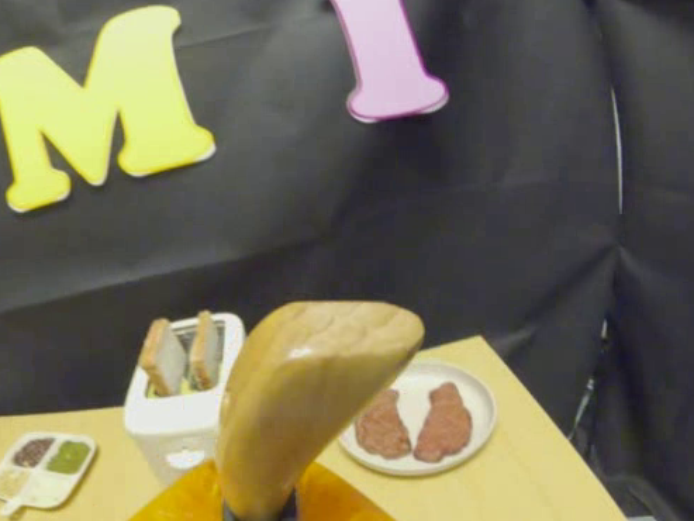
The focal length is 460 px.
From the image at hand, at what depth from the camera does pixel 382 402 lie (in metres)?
0.57

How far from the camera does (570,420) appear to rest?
105.6cm

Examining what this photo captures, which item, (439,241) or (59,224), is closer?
(59,224)

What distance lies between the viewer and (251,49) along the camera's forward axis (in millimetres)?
628

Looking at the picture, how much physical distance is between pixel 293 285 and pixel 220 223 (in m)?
0.17

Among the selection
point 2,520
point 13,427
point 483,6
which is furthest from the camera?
point 483,6

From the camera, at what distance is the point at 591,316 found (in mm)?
937

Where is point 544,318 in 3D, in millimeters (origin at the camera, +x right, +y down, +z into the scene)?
(433, 133, 905)

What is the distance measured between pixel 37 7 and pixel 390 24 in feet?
1.94

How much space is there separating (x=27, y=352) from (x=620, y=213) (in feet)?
4.09

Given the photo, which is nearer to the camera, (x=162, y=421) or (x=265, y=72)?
(x=162, y=421)

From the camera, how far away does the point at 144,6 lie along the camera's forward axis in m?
0.56

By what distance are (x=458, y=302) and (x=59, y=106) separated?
797 mm

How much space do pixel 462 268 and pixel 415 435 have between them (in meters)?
0.40

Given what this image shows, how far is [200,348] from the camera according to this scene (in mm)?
460

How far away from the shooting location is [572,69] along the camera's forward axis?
2.441ft

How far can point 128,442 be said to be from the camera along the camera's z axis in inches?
21.36

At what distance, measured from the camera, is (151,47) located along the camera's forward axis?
59.1 cm

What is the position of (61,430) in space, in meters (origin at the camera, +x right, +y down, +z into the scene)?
(-0.442, 0.311, 0.566)

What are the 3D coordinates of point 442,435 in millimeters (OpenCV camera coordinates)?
(123, 230, 494)

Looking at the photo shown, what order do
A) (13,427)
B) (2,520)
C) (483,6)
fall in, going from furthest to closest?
(483,6)
(13,427)
(2,520)

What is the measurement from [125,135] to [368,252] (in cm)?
44.9
